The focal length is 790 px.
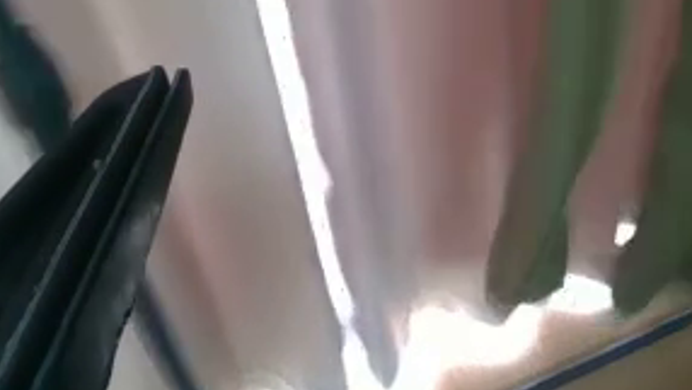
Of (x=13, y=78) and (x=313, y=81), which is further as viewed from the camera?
(x=313, y=81)

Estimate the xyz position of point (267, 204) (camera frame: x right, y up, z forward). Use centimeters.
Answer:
(-7.6, -0.8, 79.2)

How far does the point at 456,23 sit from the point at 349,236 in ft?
0.87

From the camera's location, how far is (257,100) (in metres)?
0.68

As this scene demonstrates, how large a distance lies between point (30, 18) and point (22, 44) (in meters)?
0.22

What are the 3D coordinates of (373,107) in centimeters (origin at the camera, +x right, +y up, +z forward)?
(2.7, 8.4, 75.4)

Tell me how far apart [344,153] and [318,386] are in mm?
426

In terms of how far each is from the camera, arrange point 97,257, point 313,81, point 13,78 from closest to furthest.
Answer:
point 97,257 < point 13,78 < point 313,81

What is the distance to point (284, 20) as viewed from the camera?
0.62 m

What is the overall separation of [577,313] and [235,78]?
0.72 metres

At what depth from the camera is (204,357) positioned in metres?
1.00

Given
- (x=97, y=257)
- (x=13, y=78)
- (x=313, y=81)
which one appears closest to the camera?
(x=97, y=257)

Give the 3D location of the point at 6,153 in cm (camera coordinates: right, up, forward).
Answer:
(-26.4, 3.4, 63.9)

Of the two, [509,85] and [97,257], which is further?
[509,85]

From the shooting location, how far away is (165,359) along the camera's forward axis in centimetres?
60.8

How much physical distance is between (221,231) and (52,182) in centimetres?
71.9

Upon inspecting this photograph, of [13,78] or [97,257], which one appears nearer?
[97,257]

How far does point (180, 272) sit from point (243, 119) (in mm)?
247

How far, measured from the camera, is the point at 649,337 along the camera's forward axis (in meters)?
1.14

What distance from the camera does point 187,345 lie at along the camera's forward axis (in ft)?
3.14

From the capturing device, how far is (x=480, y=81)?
2.577 ft

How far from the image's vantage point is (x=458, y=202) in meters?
0.93

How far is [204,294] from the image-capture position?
934mm
